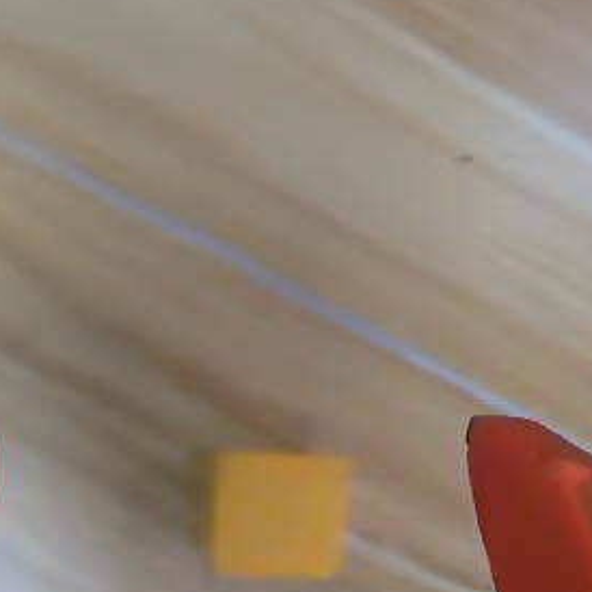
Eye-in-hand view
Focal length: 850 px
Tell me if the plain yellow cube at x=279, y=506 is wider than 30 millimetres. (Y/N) Y.
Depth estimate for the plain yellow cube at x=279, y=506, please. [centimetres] 25.9 centimetres.
